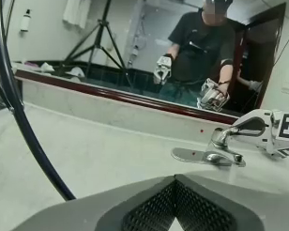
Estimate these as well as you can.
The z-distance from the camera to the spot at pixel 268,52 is 102.7 centimeters.
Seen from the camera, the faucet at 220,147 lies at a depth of 37.2 centimeters.
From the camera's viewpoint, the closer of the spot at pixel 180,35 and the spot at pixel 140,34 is the spot at pixel 180,35.
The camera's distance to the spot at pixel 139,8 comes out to 164.2 centimeters.
